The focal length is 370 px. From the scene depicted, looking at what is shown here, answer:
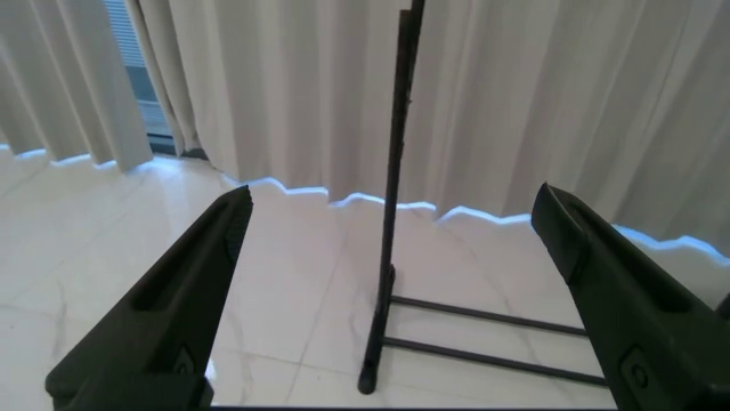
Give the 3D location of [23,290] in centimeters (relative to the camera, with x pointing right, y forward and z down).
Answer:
(-92.5, 100.3, 22.2)

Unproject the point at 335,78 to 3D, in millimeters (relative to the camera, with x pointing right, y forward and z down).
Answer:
(-90, 1243, -437)

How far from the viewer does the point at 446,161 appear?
1.30 meters

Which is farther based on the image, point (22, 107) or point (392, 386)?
point (22, 107)

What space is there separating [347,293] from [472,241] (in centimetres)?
51.1

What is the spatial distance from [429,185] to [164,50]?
1.10 m

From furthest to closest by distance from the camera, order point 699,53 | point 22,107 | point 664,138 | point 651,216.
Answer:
point 22,107, point 651,216, point 664,138, point 699,53

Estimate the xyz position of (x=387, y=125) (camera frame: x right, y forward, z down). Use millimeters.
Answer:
(87, 1314, -296)

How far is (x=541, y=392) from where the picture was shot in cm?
85.2

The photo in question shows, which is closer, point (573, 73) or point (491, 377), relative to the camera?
point (491, 377)

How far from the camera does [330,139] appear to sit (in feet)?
4.40

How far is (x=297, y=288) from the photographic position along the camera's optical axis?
1078 mm

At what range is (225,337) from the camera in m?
0.92

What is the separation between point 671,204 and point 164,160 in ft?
6.51

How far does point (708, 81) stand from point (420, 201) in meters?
0.93

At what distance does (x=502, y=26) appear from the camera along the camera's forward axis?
1096 mm

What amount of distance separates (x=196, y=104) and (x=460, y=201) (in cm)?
110.0

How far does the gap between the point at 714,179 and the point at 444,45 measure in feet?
3.25

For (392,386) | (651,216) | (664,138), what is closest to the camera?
(392,386)

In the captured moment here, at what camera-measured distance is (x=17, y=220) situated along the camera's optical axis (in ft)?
4.07

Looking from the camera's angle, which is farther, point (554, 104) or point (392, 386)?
point (554, 104)

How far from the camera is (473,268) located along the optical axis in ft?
3.91

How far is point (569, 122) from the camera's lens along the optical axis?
119.3 cm
